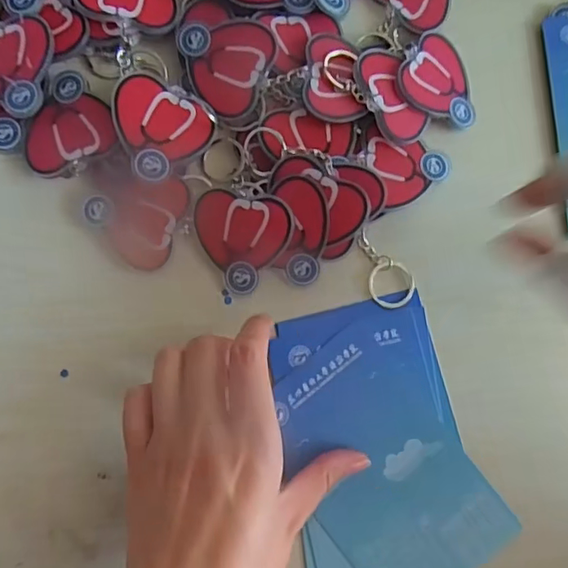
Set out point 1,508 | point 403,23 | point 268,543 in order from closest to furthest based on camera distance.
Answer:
point 268,543 → point 1,508 → point 403,23

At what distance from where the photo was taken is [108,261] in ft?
0.92

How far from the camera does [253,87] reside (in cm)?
28.8

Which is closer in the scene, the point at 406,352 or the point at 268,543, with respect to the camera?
the point at 268,543

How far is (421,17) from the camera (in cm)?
31.6

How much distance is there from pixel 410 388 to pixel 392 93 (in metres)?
0.16

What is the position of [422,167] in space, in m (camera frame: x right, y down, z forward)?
(0.076, -0.064, 0.300)

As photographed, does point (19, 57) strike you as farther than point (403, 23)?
No

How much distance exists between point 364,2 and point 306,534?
0.29 meters

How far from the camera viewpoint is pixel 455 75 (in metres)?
0.31

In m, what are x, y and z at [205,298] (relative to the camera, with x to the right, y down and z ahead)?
(-0.041, 0.007, 0.283)

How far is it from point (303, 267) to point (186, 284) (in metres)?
0.06

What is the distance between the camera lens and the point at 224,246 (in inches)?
11.03

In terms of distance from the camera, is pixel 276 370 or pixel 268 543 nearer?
pixel 268 543

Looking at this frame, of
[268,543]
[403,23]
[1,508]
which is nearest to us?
[268,543]

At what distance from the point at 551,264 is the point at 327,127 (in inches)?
5.16

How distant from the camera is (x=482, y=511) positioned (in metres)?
0.28

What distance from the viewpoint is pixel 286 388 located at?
0.912 feet

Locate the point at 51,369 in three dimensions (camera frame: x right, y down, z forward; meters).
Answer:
(-0.115, 0.042, 0.271)

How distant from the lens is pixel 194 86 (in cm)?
29.0

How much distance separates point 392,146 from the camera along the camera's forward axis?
29.6cm

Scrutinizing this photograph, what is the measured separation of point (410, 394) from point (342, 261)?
0.256ft

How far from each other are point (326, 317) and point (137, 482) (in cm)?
12.0
